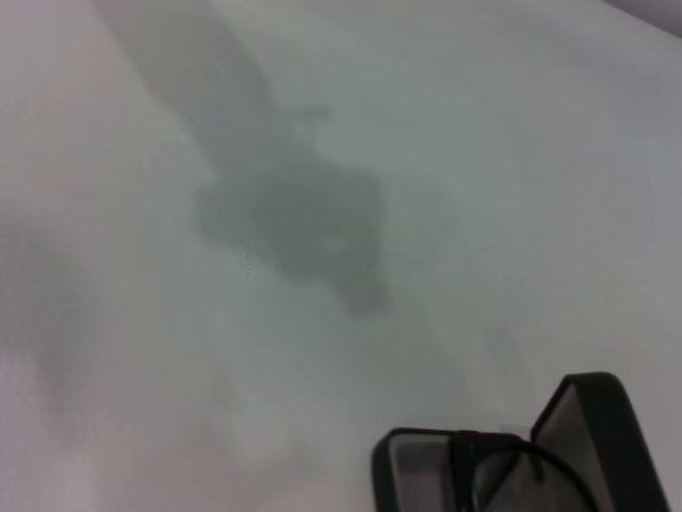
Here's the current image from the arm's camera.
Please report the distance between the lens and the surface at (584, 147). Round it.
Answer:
43 centimeters
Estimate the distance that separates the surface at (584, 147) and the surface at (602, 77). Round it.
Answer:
8 centimeters
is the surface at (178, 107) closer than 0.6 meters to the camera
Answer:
Yes
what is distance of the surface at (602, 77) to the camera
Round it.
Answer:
48 centimeters
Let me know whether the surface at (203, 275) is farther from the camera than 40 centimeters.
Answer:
No
